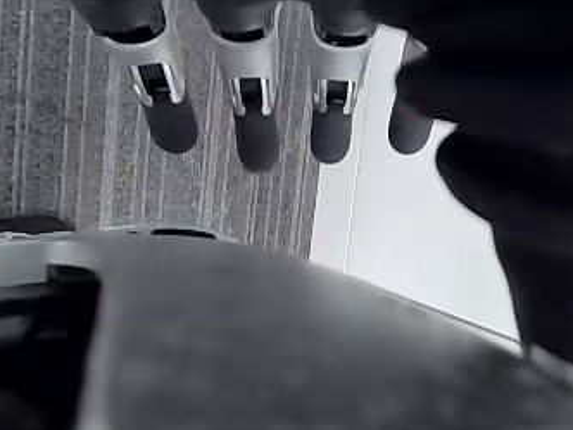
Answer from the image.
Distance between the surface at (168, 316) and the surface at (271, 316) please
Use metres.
0.013 m.
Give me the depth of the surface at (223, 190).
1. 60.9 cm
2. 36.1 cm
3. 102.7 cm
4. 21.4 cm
1. 60.9 cm
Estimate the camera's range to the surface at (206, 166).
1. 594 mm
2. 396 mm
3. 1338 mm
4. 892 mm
1. 594 mm
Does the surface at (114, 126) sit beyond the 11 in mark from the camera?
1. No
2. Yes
2. Yes
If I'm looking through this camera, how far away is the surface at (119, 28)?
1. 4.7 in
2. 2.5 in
1. 4.7 in
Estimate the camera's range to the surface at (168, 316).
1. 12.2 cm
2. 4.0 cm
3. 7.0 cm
3. 7.0 cm
